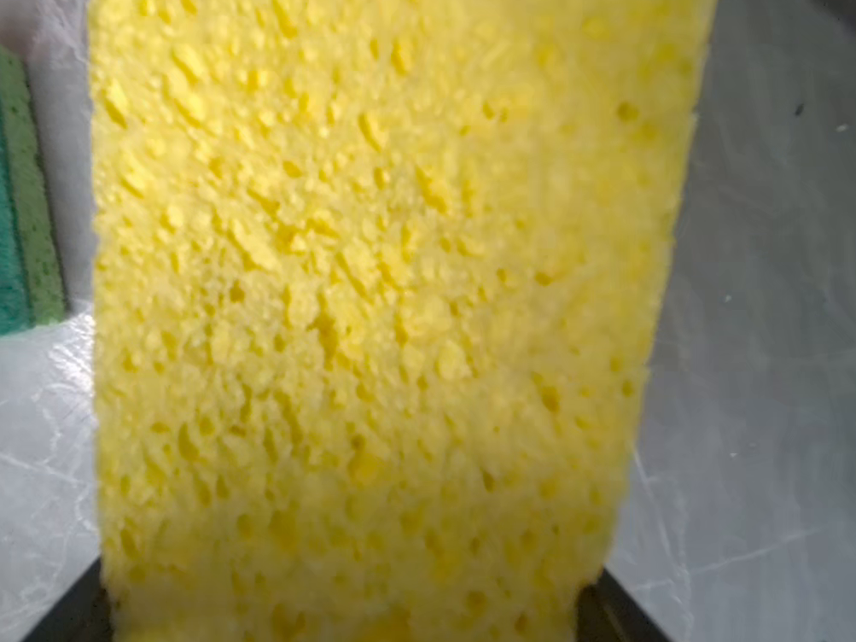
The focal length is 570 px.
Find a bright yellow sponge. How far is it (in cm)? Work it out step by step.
Location: (394, 121)
Opposite edges: (98, 334), (649, 349)
Size in the image = √((649 - 98)² + (349 - 334)²) = 551 px
True size ≈ 7.5 cm
Depth = focal length · true size / size in the image = 570 · 7.5 / 551 = 7.8 cm
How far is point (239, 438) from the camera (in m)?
0.080
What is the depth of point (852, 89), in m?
0.158
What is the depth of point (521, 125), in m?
0.074
